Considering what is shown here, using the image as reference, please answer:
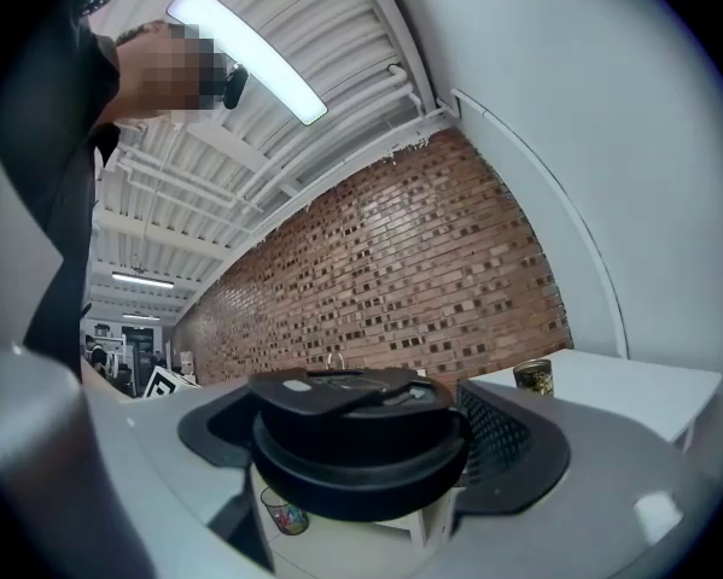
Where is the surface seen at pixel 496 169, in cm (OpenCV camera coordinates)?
(85.3, -76.5, 87.4)

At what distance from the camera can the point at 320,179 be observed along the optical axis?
4.830 ft

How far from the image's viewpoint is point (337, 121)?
1172mm

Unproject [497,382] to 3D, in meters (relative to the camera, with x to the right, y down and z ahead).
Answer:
(0.571, 0.393, 0.609)

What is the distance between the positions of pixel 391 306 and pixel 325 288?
55.7cm

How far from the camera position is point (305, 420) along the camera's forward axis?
6.5cm

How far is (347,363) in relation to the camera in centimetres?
120.3

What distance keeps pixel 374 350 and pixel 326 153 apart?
6.351 feet

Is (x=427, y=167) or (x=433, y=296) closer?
(x=433, y=296)

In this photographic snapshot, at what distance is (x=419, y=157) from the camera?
1191mm

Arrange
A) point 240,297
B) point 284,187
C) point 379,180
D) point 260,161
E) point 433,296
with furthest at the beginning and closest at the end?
point 240,297
point 284,187
point 260,161
point 379,180
point 433,296

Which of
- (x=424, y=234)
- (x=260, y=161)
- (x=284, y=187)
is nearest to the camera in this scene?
(x=424, y=234)

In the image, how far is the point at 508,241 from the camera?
838mm

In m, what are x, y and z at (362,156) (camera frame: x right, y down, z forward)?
(0.007, -1.139, 1.361)

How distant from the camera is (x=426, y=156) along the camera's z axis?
116.3 centimetres

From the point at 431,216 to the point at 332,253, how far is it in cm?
77.9

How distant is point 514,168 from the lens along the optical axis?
2.250 ft

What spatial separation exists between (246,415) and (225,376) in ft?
9.808

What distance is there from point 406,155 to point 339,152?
0.798 meters

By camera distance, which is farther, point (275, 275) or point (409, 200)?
point (275, 275)

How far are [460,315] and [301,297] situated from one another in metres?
1.215

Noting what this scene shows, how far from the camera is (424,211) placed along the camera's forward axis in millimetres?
1110

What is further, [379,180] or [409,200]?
[379,180]
